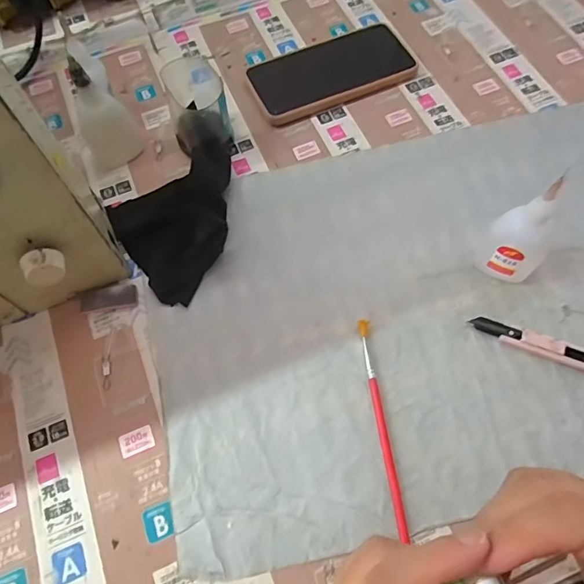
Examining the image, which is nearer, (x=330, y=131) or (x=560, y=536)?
(x=560, y=536)

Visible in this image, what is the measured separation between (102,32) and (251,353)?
40.5cm

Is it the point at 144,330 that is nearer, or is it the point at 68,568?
the point at 68,568

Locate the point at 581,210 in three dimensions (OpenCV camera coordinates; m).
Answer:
(0.243, -0.069, 0.384)

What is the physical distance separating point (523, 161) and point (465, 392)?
22.2 centimetres

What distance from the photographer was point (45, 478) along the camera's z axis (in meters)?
0.311

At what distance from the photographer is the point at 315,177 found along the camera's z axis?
0.406 meters

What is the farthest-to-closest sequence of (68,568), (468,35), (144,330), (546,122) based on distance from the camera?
1. (468,35)
2. (546,122)
3. (144,330)
4. (68,568)

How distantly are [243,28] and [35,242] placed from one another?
0.341 meters

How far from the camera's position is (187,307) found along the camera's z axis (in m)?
0.361

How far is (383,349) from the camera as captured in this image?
33.9 cm

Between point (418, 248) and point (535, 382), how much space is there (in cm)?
13.2

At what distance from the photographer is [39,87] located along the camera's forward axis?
0.472 metres

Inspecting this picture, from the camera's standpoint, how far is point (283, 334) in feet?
1.138

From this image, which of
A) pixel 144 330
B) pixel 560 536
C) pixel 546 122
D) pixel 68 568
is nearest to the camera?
pixel 560 536

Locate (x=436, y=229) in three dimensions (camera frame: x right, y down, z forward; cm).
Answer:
(12.1, -5.2, 38.3)

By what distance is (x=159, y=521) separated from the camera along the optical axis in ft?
0.980

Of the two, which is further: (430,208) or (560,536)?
(430,208)

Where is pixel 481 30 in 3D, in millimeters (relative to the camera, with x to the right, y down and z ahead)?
(198, -273, 478)

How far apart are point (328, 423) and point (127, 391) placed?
0.487 ft

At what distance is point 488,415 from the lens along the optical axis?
0.318 metres

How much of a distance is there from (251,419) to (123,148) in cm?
26.9

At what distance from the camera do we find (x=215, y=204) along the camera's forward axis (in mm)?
361
